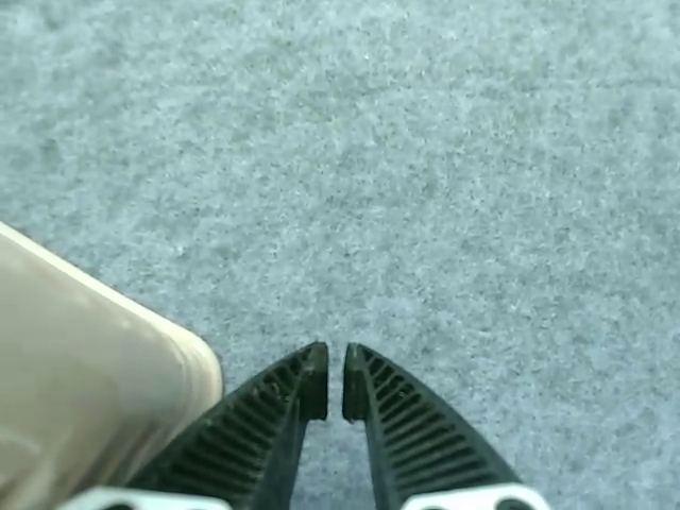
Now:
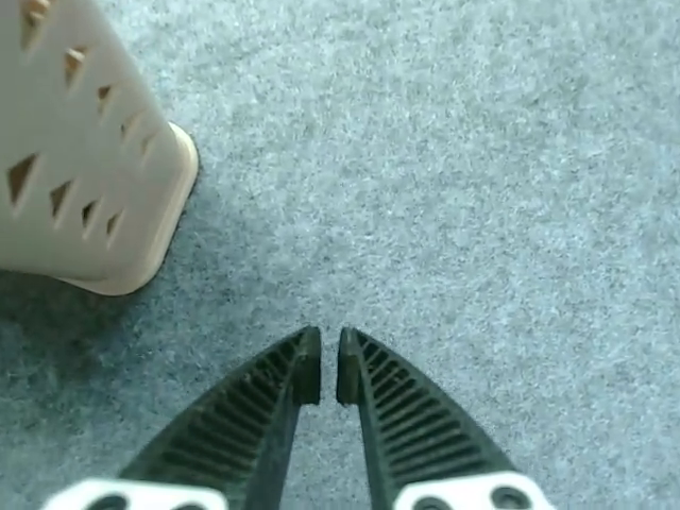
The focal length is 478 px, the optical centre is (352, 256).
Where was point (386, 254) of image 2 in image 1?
[503, 361]
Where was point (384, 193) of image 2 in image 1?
[513, 280]
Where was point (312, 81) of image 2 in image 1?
[449, 118]
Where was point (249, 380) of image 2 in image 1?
on the gripper
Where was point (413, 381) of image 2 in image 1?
on the gripper
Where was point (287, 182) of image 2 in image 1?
[394, 239]
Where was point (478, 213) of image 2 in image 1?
[627, 330]
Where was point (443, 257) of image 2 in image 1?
[575, 381]
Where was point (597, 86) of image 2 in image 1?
out of view
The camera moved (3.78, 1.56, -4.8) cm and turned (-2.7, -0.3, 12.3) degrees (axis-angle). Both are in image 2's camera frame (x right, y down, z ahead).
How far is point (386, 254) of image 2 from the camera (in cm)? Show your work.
Same point in image 1: (503, 361)
Lens distortion: small
Corrected for the turn = (503, 361) rotated by (2.7, 0.3, -12.3) degrees = (521, 303)
Shift in x = 521 − 386 = 135 px
Pixels from centre = 521 − 352 = 169 px
Depth = (focal length × move right − pixels from centre × move ahead) / shift = (478 × 3.78 − 169 × (-4.8)) / 135 = (1806.84 − (-811.2)) / 135 = 2618.04 / 135 = 19.4 cm
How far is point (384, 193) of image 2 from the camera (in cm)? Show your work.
Same point in image 1: (513, 280)
Lens distortion: small
Corrected for the turn = (513, 280) rotated by (2.7, 0.3, -12.3) degrees = (515, 222)
Shift in x = 515 − 384 = 131 px
Pixels from centre = 515 − 352 = 163 px
Depth = (focal length × move right − pixels from centre × move ahead) / shift = (478 × 3.78 − 163 × (-4.8)) / 131 = (1806.84 − (-782.4)) / 131 = 2589.24 / 131 = 19.8 cm
